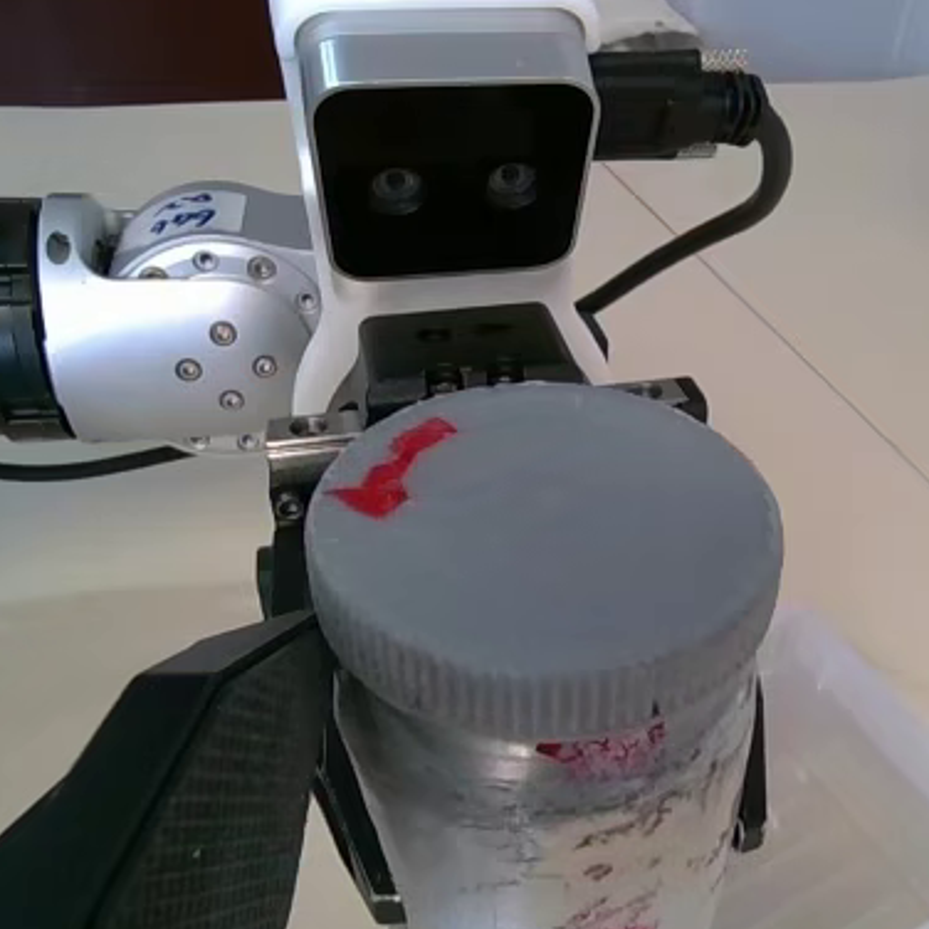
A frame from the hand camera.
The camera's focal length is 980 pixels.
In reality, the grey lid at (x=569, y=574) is 4 centimeters wide.
